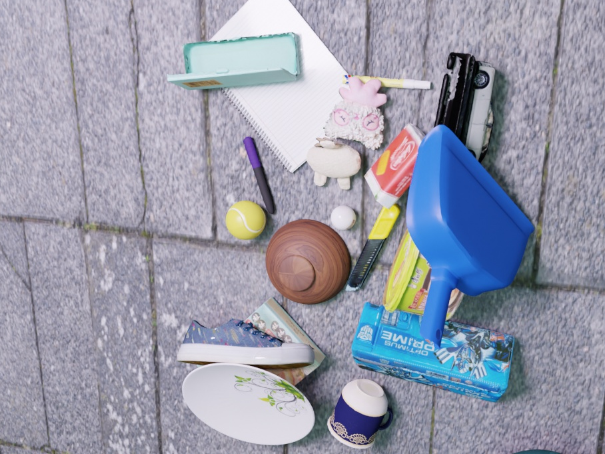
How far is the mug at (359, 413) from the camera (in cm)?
103.3
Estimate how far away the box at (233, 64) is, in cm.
92.2
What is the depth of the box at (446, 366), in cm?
99.7
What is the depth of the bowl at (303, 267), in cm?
100.1
